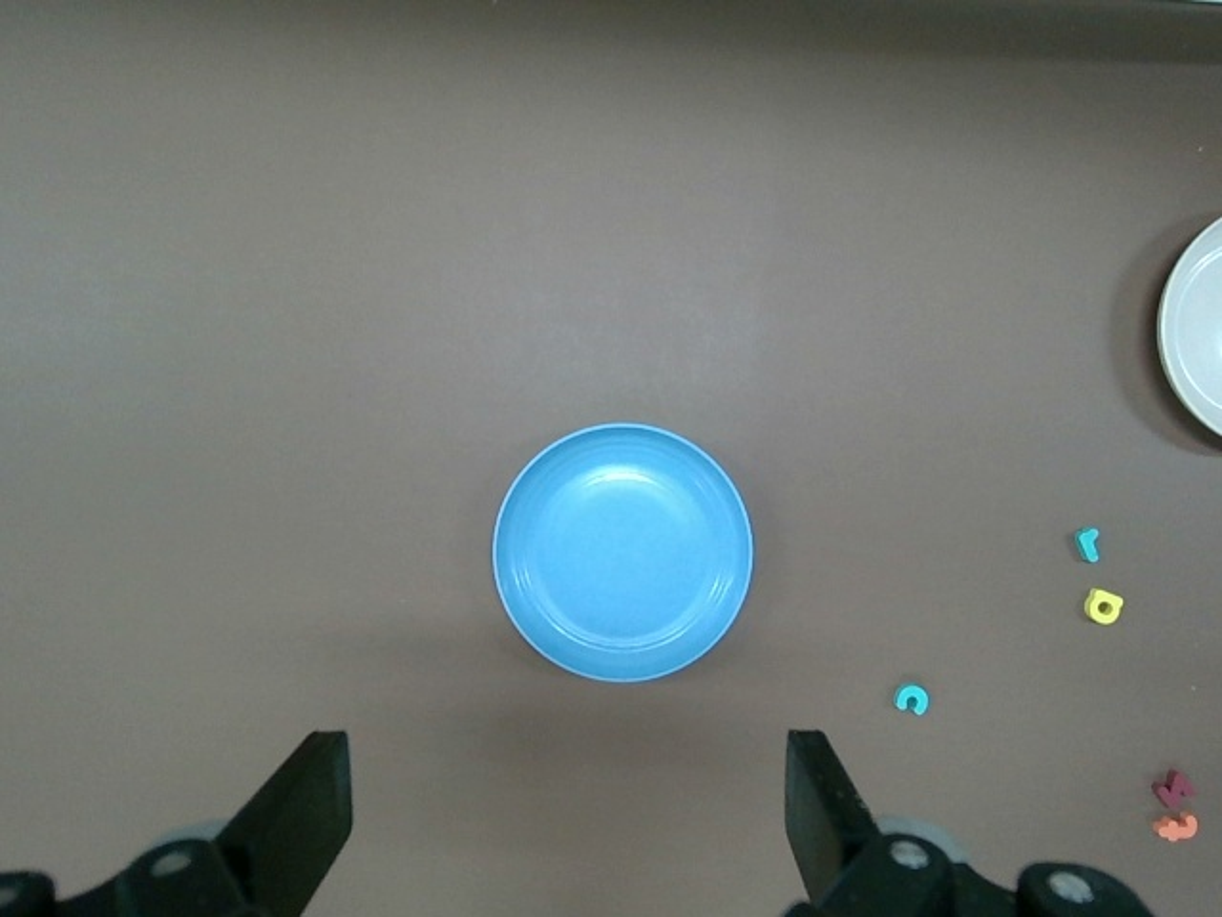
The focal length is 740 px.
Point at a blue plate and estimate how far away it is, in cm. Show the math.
Pixel: (625, 554)
Edges: (493, 554), (753, 554)
Apparent size = 753 - 493 = 260 px
True size ≈ 19.9 cm
Distance = focal length * true size / apparent size = 740 * 19.9 / 260 = 56.6 cm
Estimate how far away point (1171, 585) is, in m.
0.592
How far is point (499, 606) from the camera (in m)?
0.589
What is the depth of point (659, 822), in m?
0.591
